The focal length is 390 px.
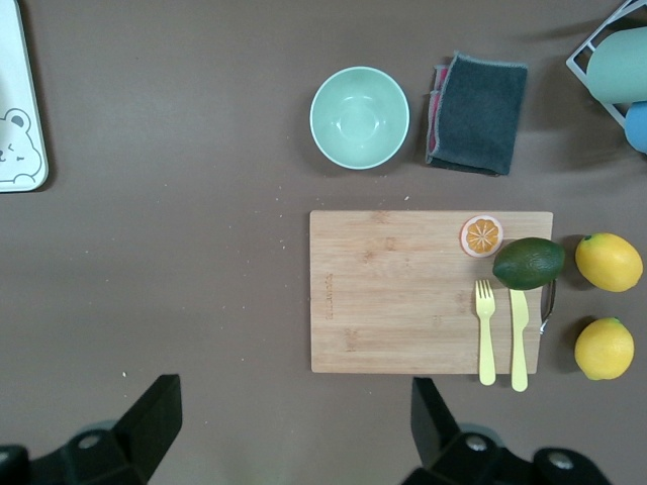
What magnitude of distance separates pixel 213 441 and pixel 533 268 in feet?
1.757

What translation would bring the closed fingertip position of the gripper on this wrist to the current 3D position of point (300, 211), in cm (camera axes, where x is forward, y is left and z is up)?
(38.3, 2.4, 10.5)

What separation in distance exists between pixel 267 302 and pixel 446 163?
0.317 metres

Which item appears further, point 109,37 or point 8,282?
point 8,282

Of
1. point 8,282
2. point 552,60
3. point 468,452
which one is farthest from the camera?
point 8,282

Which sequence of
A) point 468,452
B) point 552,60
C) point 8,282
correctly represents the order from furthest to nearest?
point 8,282 → point 552,60 → point 468,452

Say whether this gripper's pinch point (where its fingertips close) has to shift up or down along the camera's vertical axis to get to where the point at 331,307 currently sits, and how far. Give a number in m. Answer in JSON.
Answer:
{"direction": "down", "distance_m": 0.030}

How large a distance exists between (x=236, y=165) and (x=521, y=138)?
15.23 inches

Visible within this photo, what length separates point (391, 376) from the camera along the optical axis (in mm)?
585

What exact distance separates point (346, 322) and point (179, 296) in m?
0.248

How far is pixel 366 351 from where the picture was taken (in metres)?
0.566

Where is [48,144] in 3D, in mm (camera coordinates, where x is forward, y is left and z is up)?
(542, 389, 139)

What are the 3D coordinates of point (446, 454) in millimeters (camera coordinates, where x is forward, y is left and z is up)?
(102, -32, -55)

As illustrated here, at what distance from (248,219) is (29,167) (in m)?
0.314

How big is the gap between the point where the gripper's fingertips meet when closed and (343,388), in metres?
0.458

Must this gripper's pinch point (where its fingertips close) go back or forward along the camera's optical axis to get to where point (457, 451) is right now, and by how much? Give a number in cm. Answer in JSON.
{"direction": "back", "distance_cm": 6.2}

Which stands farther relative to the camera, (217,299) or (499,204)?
(217,299)

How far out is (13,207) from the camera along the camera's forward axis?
55.9 centimetres

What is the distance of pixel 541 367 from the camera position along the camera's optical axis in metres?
0.576

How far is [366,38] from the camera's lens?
19.90 inches

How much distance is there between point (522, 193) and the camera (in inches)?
20.95

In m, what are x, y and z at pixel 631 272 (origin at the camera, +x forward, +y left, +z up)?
(0.493, -0.388, -0.036)

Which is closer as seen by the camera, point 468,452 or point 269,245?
point 468,452

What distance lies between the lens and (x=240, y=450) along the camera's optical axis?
61.8 cm

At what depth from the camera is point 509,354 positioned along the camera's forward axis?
559 millimetres

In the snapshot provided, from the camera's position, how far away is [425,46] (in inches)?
19.88

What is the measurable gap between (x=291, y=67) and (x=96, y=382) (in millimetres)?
554
